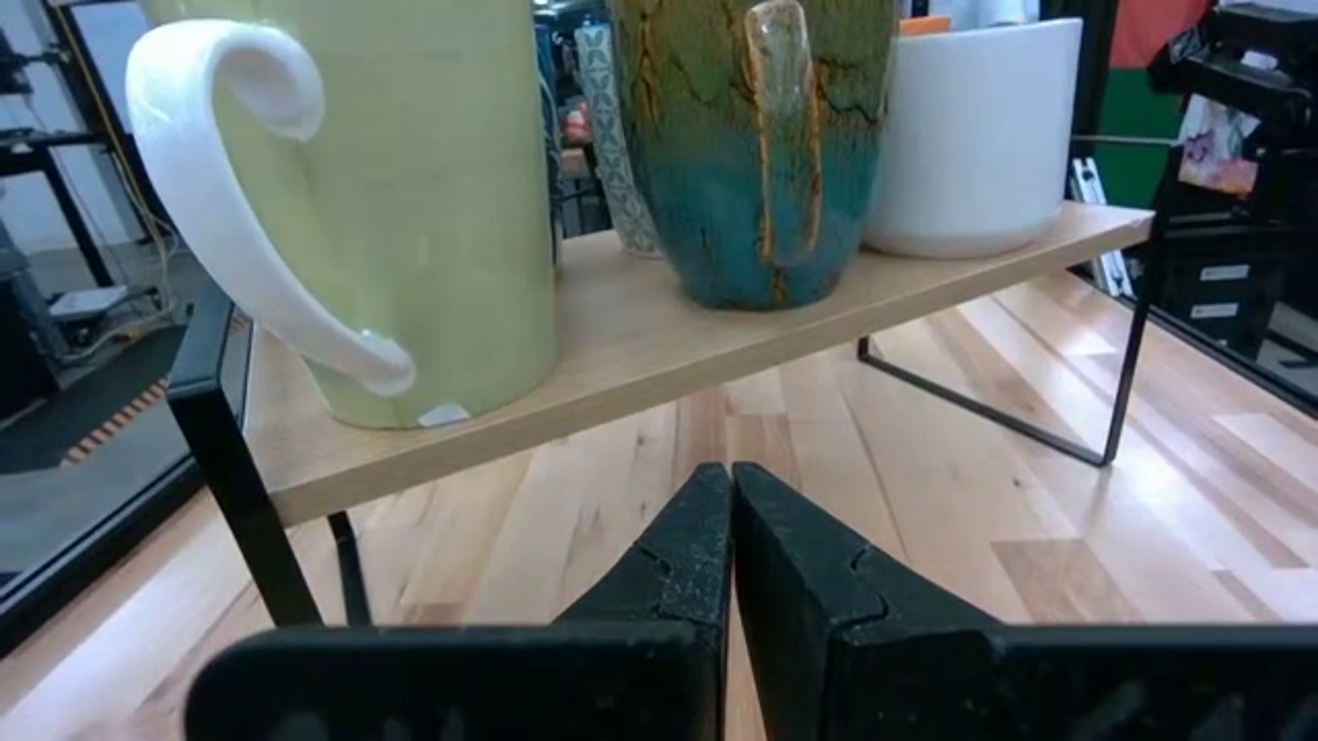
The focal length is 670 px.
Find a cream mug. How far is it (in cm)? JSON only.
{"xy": [336, 114], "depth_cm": 14.9}
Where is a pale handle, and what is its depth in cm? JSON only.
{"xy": [194, 52], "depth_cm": 11.8}
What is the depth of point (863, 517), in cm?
37.1
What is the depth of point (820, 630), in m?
0.06
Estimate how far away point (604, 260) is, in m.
0.34
